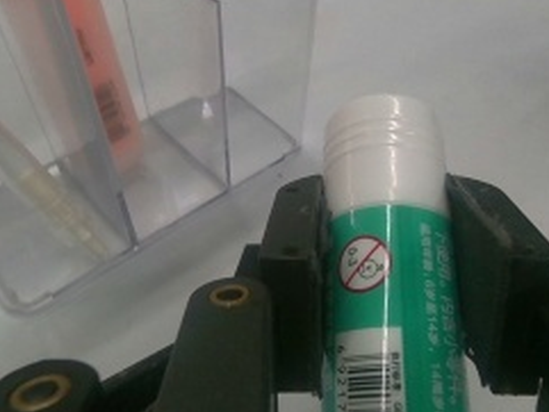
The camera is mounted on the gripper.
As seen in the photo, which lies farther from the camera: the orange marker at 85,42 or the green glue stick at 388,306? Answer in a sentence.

That would be the orange marker.

